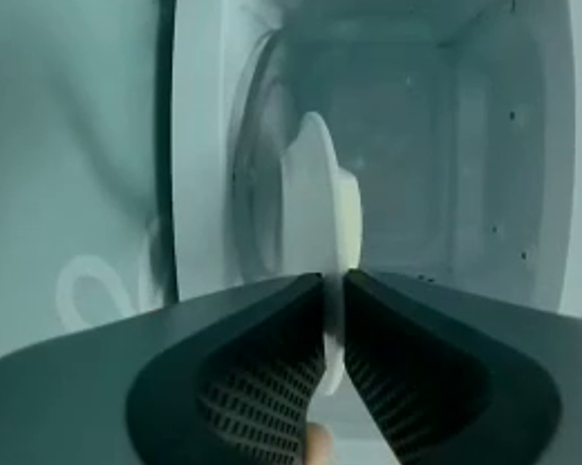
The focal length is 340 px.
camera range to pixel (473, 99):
29.6 centimeters
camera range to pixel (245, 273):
21.0 centimeters
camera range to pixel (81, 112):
13.4 centimeters
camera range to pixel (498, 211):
26.3 centimeters
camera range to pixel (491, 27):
20.5 centimeters
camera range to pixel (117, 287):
17.7 centimeters
